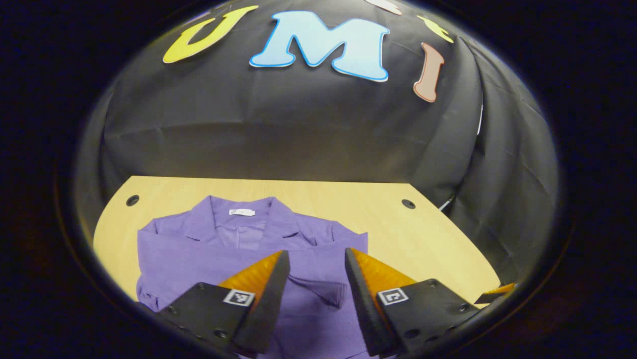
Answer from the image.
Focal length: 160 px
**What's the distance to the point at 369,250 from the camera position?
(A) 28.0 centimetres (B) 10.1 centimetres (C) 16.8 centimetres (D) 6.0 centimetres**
A

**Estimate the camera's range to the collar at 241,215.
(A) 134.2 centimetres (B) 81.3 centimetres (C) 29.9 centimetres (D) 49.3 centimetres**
C

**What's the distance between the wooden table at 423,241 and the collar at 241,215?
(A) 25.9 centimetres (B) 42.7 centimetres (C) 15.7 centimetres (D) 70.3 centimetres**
B

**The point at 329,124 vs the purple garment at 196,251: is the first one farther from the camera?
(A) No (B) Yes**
B

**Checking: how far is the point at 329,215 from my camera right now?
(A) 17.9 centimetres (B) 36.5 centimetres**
B

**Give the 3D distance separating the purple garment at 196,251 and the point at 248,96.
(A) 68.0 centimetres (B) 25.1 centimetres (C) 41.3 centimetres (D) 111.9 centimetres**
C

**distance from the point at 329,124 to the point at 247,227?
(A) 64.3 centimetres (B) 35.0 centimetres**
B

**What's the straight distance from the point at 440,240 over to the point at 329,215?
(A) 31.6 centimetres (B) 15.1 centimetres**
A

